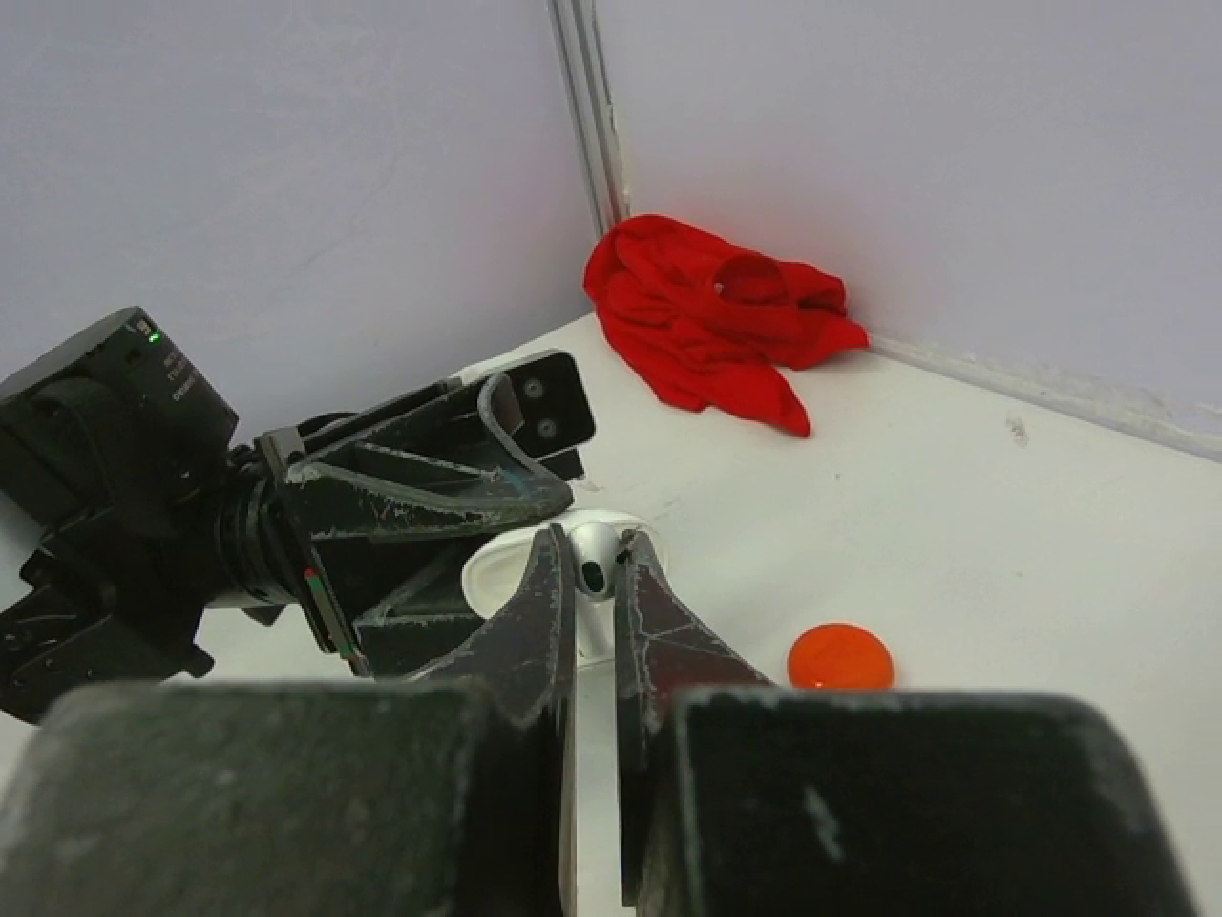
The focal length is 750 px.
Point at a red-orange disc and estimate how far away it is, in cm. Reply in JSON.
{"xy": [842, 658], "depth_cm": 35.1}
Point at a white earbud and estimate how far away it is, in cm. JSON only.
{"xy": [596, 543], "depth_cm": 13.1}
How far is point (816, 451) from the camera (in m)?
0.521
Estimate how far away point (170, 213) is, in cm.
60.2
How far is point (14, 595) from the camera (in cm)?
25.4
